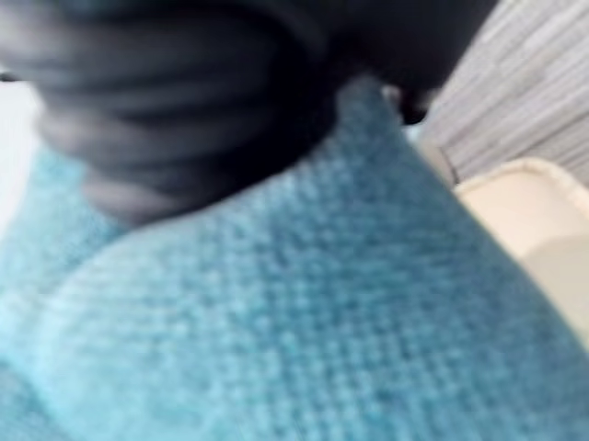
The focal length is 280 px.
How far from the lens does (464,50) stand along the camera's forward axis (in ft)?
0.209

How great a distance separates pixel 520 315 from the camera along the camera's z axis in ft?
0.230

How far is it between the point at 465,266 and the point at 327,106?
5.0 centimetres

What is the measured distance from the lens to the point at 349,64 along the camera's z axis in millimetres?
69

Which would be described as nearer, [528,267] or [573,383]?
[573,383]

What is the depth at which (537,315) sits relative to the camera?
7.0 cm

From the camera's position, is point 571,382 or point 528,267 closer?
point 571,382

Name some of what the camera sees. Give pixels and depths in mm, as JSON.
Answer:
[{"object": "blue weave", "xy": [276, 322], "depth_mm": 53}]

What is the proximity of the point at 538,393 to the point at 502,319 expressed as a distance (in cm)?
2.0

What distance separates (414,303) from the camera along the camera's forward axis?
6.8cm

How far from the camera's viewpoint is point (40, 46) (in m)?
0.045

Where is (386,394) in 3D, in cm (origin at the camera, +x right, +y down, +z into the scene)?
(2.3, 3.7, 6.3)

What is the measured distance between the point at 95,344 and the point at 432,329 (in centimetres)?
8.1

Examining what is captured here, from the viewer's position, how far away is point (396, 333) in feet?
0.220

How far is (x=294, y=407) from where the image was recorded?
0.062 metres

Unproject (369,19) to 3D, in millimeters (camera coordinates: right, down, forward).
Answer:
(19, -48, 62)

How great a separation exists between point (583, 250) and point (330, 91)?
0.581 ft
